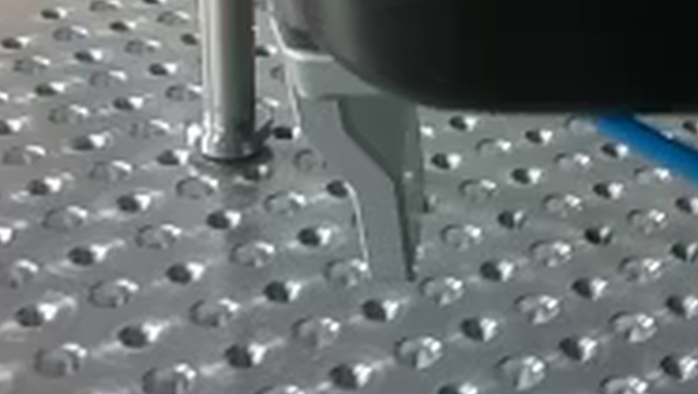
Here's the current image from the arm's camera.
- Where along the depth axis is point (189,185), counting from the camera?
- Depth: 26.5 centimetres.
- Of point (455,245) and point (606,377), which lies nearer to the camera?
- Point (606,377), it seems.
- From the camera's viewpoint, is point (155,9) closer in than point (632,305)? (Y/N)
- N
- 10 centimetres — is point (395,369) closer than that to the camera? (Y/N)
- N
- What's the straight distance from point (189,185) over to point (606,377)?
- About 10.5 centimetres.
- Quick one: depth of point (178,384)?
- Depth: 21.1 centimetres.
